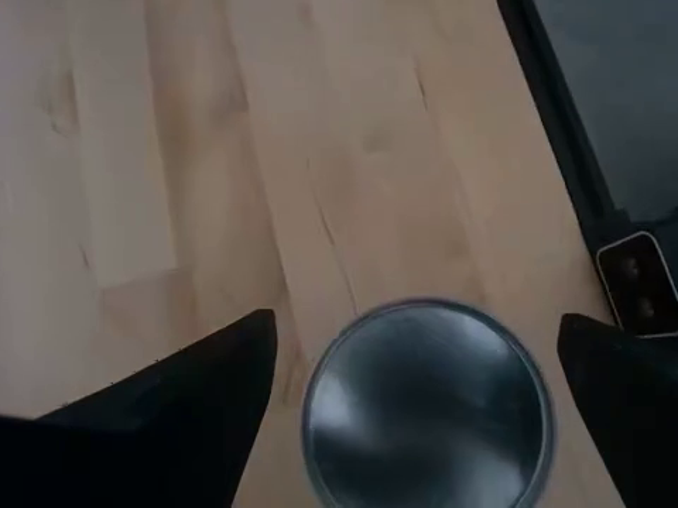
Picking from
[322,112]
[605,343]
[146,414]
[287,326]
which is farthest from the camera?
[322,112]

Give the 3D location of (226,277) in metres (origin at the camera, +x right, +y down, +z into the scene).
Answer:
(-0.055, 0.012, 0.236)

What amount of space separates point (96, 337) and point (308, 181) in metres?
0.13

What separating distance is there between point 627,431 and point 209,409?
0.07m

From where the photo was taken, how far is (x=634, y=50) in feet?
0.77

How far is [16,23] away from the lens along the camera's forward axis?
0.28m

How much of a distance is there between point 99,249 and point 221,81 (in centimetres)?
11.0

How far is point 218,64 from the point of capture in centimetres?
26.4

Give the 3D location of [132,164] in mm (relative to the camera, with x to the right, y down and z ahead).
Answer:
(-109, -48, 256)

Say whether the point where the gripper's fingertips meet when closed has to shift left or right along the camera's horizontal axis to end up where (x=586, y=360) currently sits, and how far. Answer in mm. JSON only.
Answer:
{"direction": "right", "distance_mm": 30}

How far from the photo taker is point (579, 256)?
217mm

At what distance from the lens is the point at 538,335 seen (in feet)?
0.69

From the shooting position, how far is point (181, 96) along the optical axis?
0.858 ft

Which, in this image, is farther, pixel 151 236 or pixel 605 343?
pixel 151 236

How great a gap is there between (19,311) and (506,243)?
0.25 metres

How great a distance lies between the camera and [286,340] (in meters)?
0.23

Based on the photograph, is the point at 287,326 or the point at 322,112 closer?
the point at 287,326

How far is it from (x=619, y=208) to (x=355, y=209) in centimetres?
13.5

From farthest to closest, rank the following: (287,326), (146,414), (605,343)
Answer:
(287,326) > (605,343) > (146,414)

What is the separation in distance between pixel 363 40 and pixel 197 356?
22.6cm

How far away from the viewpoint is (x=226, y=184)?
0.810 ft

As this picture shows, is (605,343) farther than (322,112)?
No

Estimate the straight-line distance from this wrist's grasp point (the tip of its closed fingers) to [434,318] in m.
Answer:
0.01

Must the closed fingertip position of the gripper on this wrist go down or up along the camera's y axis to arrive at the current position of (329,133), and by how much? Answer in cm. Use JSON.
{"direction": "up", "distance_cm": 8.5}

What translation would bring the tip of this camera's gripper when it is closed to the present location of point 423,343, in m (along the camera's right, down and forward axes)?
(0.000, 0.003, 0.007)

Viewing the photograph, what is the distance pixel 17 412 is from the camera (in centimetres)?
23.4

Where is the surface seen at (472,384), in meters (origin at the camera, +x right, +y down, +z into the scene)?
(0.033, 0.032, 0.110)
